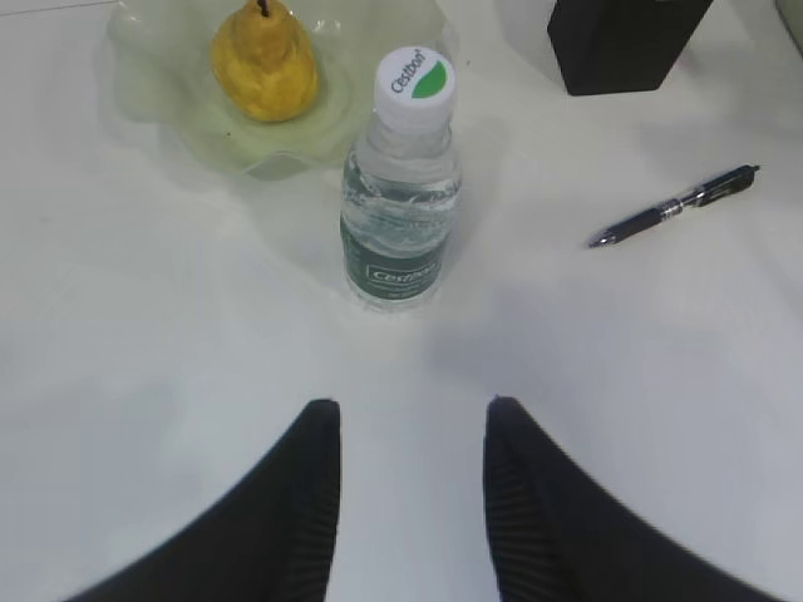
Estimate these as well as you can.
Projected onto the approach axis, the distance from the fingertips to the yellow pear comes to 311mm.
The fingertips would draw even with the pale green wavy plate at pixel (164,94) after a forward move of 324mm.
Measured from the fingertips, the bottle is 171mm away.
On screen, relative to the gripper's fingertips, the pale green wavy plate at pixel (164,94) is higher.
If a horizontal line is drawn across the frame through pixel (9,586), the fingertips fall above it.
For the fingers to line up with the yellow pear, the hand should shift 90mm left.
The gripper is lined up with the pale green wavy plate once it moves 160mm left and 40mm up.
